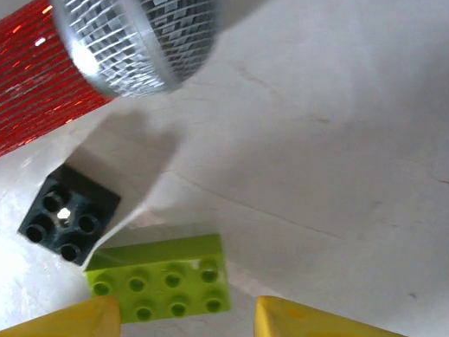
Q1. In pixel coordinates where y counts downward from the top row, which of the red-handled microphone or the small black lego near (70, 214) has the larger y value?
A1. the small black lego

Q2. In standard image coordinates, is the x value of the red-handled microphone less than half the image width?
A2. yes

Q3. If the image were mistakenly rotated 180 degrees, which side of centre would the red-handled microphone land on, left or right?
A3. right

